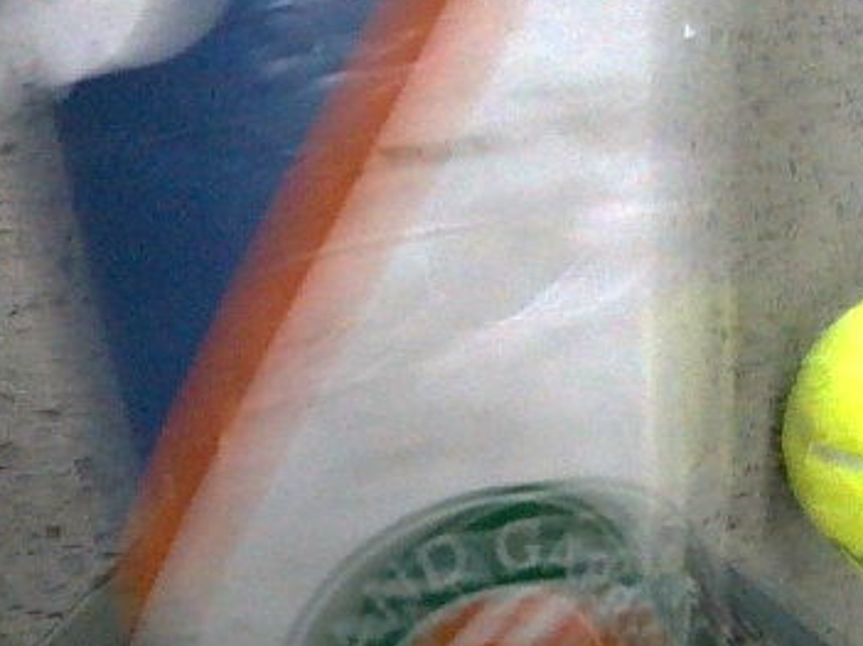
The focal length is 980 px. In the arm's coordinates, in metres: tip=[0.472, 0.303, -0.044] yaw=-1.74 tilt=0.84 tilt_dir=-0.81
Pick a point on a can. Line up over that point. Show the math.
Can: pixel (473, 345)
Going straight down, the gripper lands at: (214, 521)
Offset right in the picture: about -0.019 m (measured parallel to the ground, though from here the point appears right of the landing spot)
Offset up in the picture: about 0.018 m
Picture right, in the arm's axes = (cos(yaw), sin(yaw)) = (cos(-1.74), sin(-1.74)) = (-0.168, -0.986)
Picture up, in the arm's axes = (-sin(yaw), cos(yaw)) = (0.986, -0.168)
Move = offset right * picture right + offset up * picture up = -0.019 * (-0.168, -0.986) + 0.018 * (0.986, -0.168) = (0.021, 0.016) m
New position = tip + move = (0.472, 0.303) + (0.021, 0.016) = (0.493, 0.319) m
Length of the move = sqrt(0.021^2 + 0.016^2) = 0.026 m
Lined up before moving (within 0.02 m)? 0.026 >= 0.02, so no
